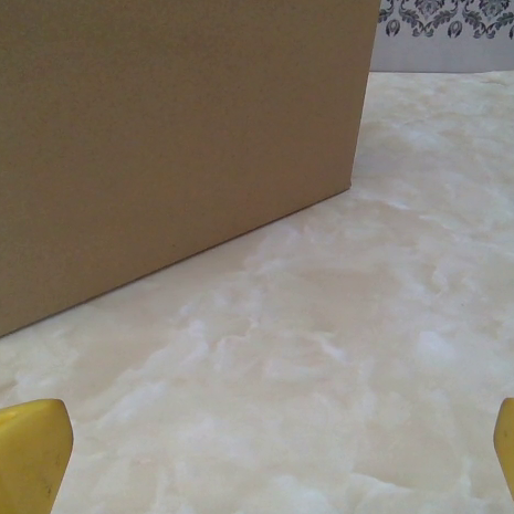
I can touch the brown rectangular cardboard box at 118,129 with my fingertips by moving 0.065 m to the left, 0.043 m up and 0.109 m forward.
